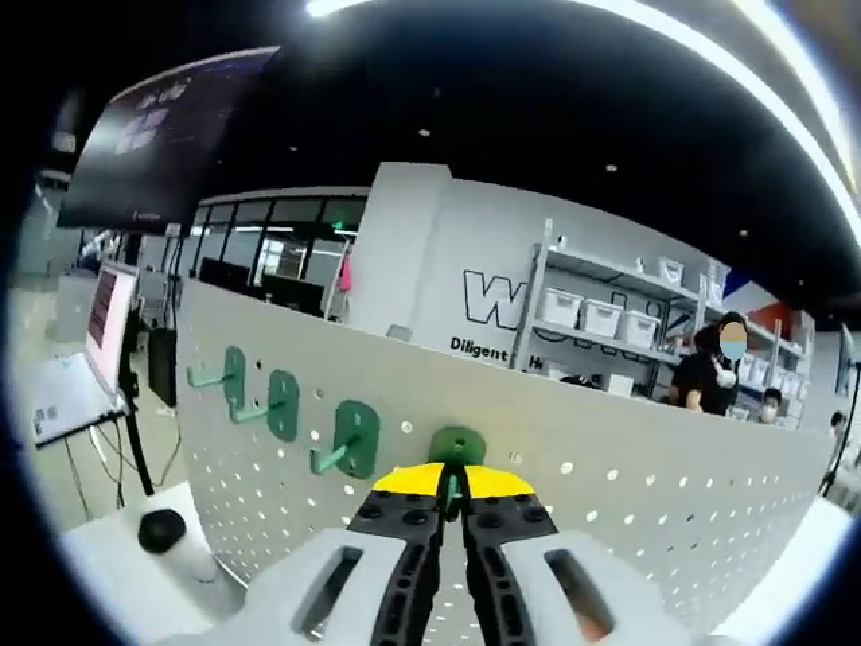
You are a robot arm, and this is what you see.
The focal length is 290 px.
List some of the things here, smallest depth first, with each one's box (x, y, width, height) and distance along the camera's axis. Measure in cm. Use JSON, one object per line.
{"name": "white storage bin", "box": [647, 257, 38, 28], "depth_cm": 187.1}
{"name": "white storage bin", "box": [617, 311, 42, 38], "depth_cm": 187.5}
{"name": "white storage bin", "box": [581, 299, 42, 39], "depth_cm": 190.0}
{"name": "white storage bin", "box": [541, 288, 42, 40], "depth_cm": 191.9}
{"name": "large black monitor", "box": [198, 258, 52, 35], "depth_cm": 193.4}
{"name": "metal shelf", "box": [531, 320, 150, 46], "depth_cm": 193.9}
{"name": "metal shelf", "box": [546, 248, 152, 55], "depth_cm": 204.4}
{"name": "large black monitor", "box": [260, 275, 64, 43], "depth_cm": 285.4}

